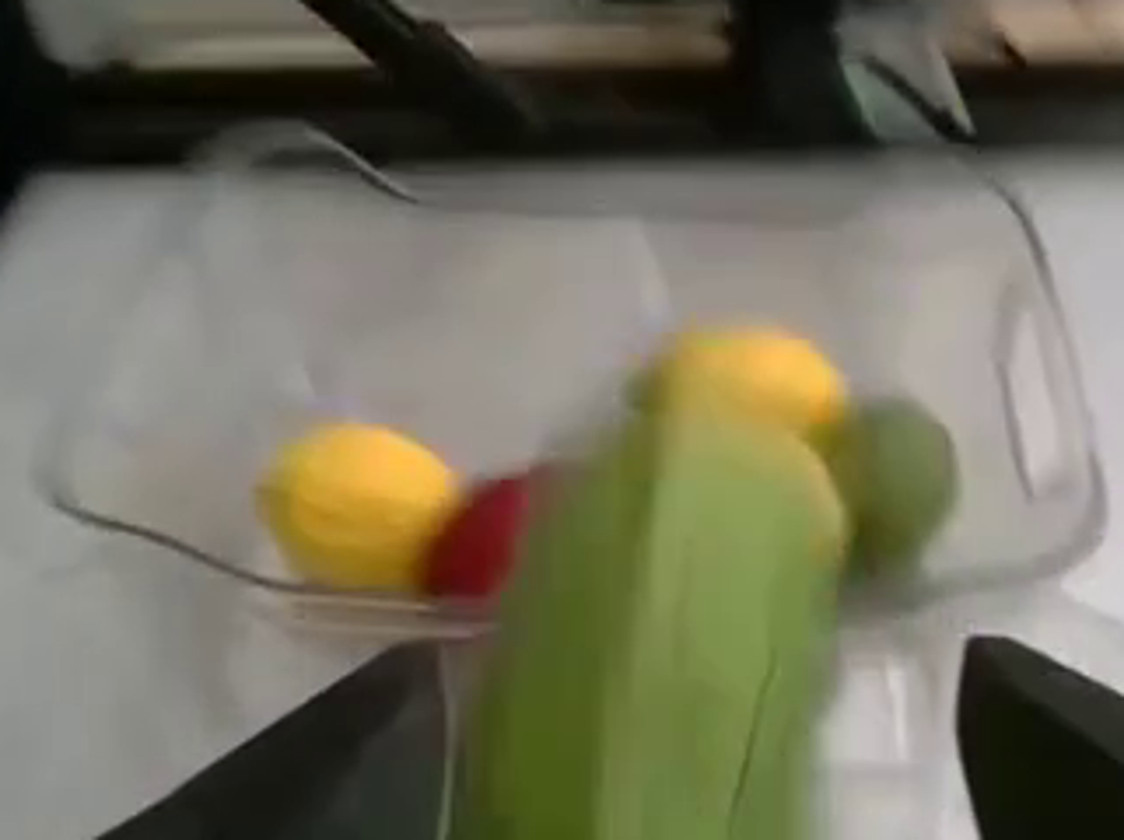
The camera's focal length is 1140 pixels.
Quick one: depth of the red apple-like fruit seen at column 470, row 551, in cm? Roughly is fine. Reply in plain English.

The depth of the red apple-like fruit seen at column 470, row 551 is 32 centimetres.

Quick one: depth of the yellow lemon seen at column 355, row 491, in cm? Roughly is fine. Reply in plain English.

The depth of the yellow lemon seen at column 355, row 491 is 33 centimetres.

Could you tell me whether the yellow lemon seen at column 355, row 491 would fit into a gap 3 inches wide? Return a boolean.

True

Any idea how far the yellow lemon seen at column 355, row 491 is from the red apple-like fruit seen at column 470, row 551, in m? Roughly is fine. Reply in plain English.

Going straight from the yellow lemon seen at column 355, row 491 to the red apple-like fruit seen at column 470, row 551 covers 0.04 metres.

